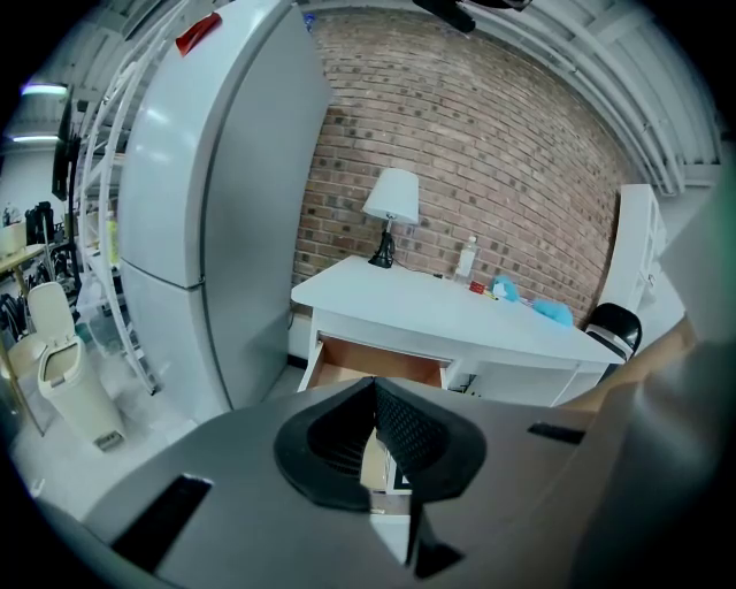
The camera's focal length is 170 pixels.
depth at the table lamp at <390, 213>: 56 cm
the big fridge at <219, 217> range from camera: 31 cm
the spot at pixel <428, 189> depth (from camera): 71 cm
